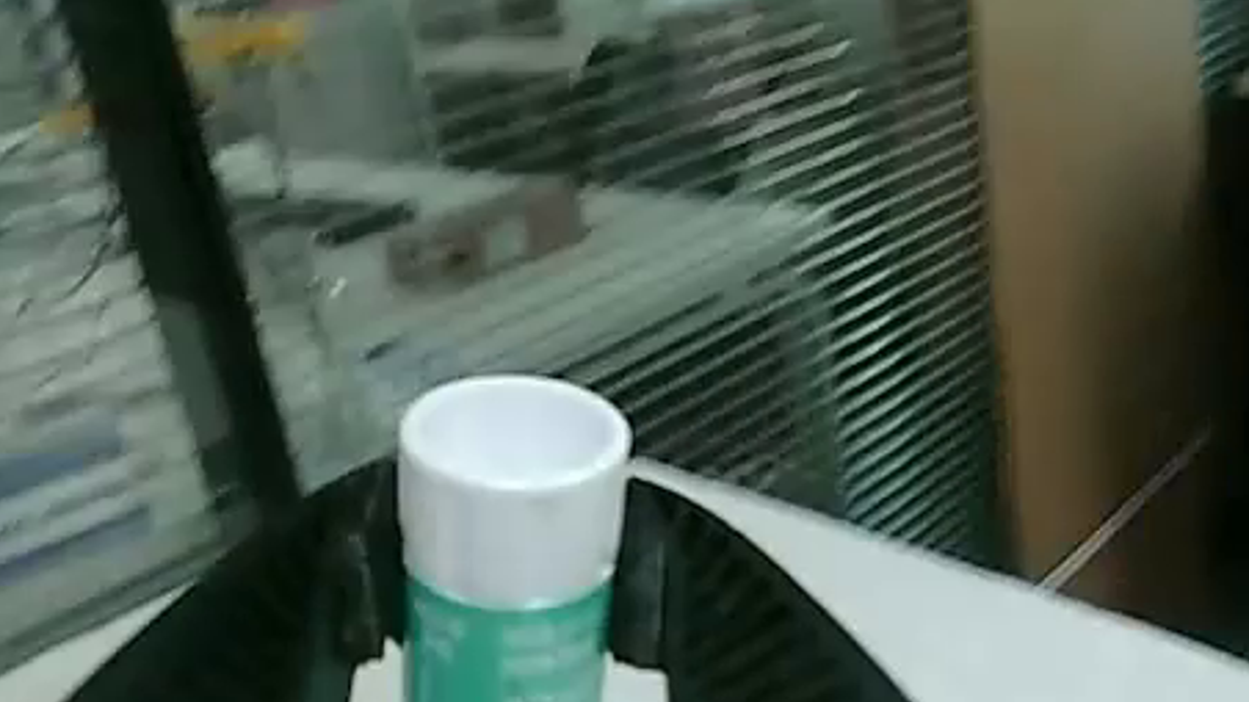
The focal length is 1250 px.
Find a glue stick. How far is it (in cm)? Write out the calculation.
Position in the image: (509, 479)
Opposite edges: (407, 679), (601, 679)
Size in the image = 601 - 407 = 194 px
Actual size ~ 2.0 cm
Depth = focal length * actual size / size in the image = 1250 * 2.0 / 194 = 12.9 cm
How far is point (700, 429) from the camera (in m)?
0.998
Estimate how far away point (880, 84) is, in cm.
106.1
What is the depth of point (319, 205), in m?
0.785
